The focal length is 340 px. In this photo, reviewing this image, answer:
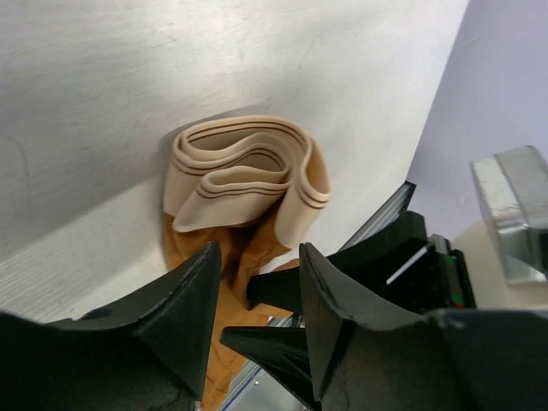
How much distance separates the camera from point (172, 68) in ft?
0.499

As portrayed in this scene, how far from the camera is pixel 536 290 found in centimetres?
12.3

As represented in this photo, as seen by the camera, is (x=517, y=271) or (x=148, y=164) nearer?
(x=517, y=271)

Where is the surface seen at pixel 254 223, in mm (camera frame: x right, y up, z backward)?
(-11, -8, -205)

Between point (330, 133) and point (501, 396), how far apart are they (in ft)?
0.956

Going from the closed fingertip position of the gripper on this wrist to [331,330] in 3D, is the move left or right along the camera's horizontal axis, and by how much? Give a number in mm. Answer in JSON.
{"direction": "right", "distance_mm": 18}

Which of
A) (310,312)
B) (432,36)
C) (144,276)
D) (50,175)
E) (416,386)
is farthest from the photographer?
(432,36)

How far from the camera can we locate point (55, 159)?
5.11 inches

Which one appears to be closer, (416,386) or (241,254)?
(416,386)

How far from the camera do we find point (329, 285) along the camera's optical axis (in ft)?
0.306

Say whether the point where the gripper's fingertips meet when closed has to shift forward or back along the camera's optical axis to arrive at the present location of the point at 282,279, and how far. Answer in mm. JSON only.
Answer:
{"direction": "forward", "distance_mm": 59}

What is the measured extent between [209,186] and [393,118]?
0.338 m

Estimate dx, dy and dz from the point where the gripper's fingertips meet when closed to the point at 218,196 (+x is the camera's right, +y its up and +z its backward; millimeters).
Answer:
(-22, 24, -20)

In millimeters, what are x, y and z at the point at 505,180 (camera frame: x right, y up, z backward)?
(88, 11, -125)

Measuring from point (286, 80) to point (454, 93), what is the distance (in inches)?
19.08

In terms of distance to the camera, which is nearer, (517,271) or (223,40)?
(517,271)

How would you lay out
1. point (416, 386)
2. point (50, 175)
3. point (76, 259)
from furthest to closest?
point (76, 259)
point (50, 175)
point (416, 386)

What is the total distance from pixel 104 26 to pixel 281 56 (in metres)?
0.111

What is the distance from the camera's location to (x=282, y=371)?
0.648 ft

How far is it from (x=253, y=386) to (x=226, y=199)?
0.387 metres

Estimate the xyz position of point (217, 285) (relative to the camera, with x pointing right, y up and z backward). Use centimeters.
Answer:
(-2.3, -3.2, -14.2)

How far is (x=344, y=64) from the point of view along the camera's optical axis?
27.1cm

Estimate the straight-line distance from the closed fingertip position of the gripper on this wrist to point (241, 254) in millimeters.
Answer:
67

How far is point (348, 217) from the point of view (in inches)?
18.19

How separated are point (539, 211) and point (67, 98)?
17.0 cm

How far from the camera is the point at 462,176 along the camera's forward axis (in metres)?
0.637

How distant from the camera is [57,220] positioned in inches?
5.57
